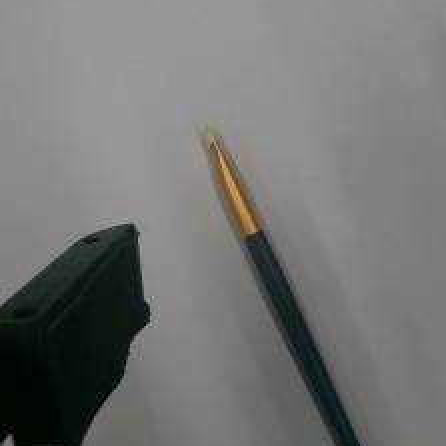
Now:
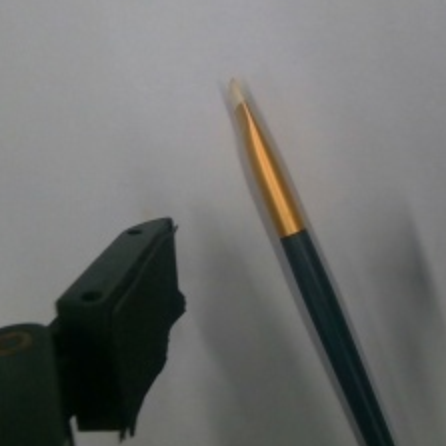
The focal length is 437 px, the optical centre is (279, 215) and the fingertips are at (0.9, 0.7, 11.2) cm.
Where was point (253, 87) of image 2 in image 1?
[221, 131]
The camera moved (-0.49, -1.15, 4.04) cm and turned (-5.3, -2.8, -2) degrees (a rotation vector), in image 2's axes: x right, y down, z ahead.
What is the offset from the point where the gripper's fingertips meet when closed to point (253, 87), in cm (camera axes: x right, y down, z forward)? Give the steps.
Match in image 1: (221, 131)
Lens distortion: small
Corrected for the turn = (221, 131) rotated by (5.3, 2.8, 2) degrees = (245, 87)
Shift in x = 245 − 253 = -8 px, too small to triangulate
Estimated depth ≈ 11.8 cm
Right of the camera = (x − centre x) × depth / focal length = (253 − 279) × 11.8 / 437 = -0.7 cm
Down from the camera = (y − centre y) × depth / focal length = (87 − 215) × 11.8 / 437 = -3.5 cm
From the fingertips = (right, down, depth) − fingertips = (-0.7, -3.5, 11.8) − (0.9, 0.7, 11.2) = (-1.6, -4.2, 0.6) cm
If I closed now, would that point be between the fingertips? no
